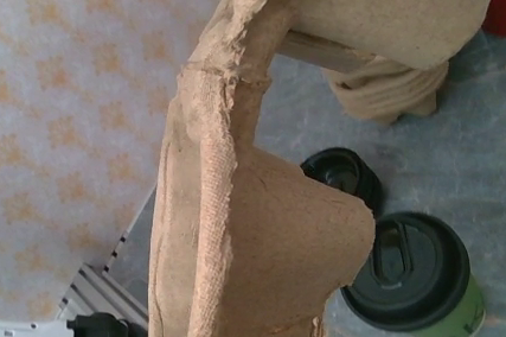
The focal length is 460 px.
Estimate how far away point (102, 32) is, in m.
0.750
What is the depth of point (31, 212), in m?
0.768
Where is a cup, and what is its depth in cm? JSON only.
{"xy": [416, 287], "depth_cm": 30.5}
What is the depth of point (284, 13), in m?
0.092
